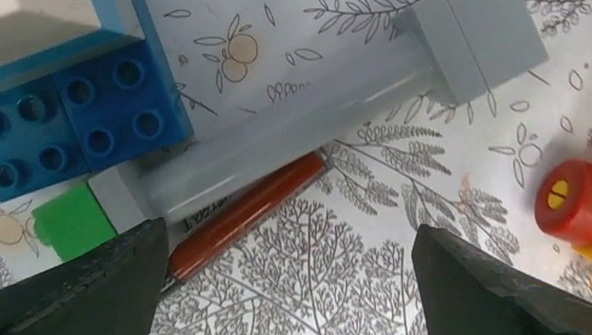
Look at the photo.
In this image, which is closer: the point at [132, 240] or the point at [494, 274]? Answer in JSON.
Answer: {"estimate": "point at [494, 274]"}
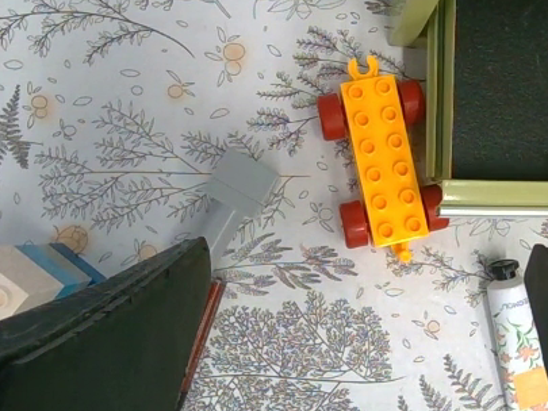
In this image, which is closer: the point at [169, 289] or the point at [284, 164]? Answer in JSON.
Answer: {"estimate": "point at [169, 289]"}
